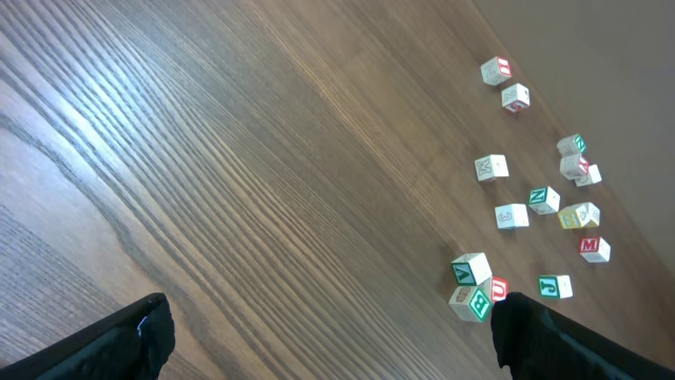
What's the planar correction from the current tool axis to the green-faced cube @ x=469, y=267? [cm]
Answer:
Move the gripper 15.1 cm to the right and 18.0 cm down.
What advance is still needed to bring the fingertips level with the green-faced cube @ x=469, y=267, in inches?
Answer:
About 9.6 in.
